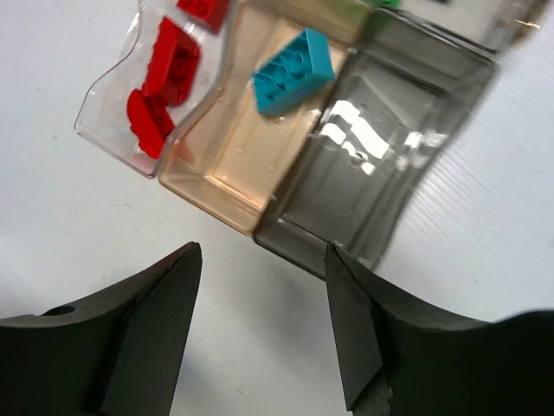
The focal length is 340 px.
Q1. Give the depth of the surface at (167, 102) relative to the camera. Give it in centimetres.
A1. 28.7

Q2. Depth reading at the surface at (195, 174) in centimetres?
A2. 28.4

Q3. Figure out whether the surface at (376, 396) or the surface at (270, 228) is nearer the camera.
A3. surface at (376, 396)

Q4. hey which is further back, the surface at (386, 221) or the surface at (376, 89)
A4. surface at (376, 89)

